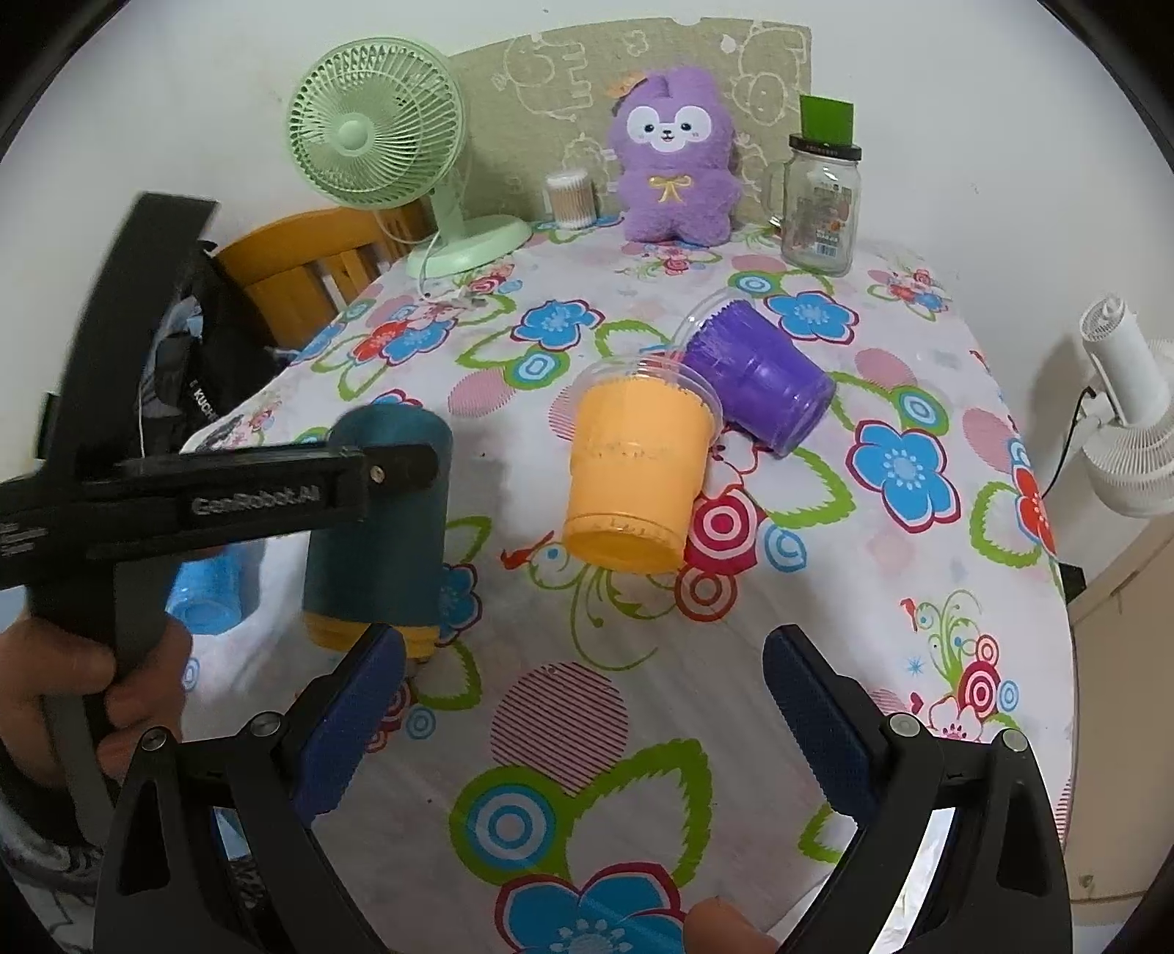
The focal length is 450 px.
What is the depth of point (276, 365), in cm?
86.0
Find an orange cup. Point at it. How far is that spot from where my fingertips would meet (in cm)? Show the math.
Where the fingertips would meet: at (587, 627), depth: about 12.9 cm
Orange cup: at (646, 415), depth: about 18.6 cm
Ahead = object depth - fingertip depth = 18.6 - 12.9 = 5.7 cm
Right of the fingertips: about 2.5 cm
Down from the fingertips: about -7.3 cm
Straight-line distance = sqrt(ahead^2 + right^2 + down^2) = sqrt(5.7^2 + 2.5^2 + (-7.3)^2) = 9.6 cm
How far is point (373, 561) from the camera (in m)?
0.162
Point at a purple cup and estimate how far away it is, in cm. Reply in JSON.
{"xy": [772, 389], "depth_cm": 20.9}
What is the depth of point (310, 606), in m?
0.161
